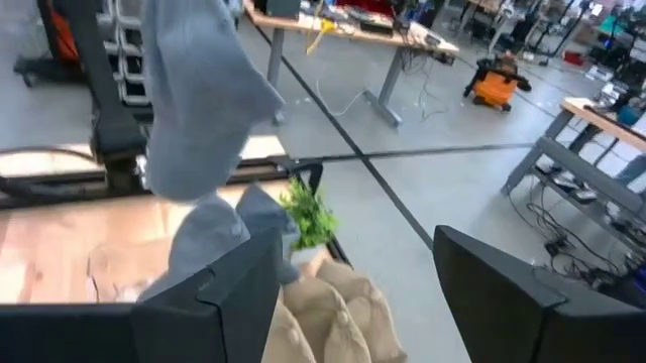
### please estimate depth for the grey hat at pixel 197,101
Around 24.8 cm

### Which way is the small green plant at pixel 307,218 from the fingertips, left or right, and how far?
Left 4.0 cm

### How far to the left or right of where the gripper is pointing is the grey hat at pixel 197,101?
Left 10.8 cm

### how far ahead along the gripper direction is the small green plant at pixel 307,218
Around 40.2 cm

